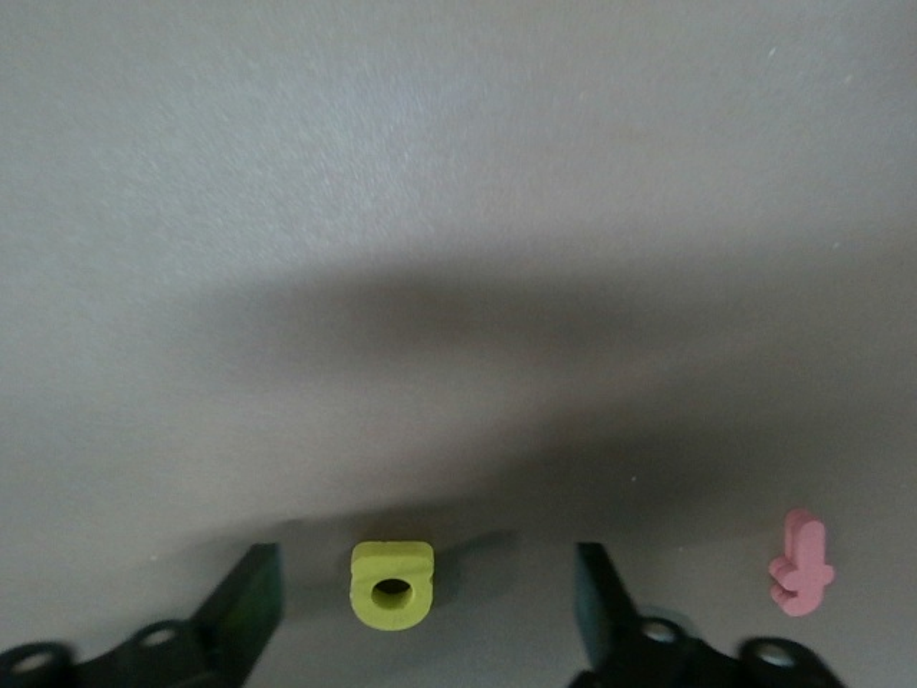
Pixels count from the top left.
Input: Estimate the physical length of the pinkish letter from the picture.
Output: about 32 millimeters
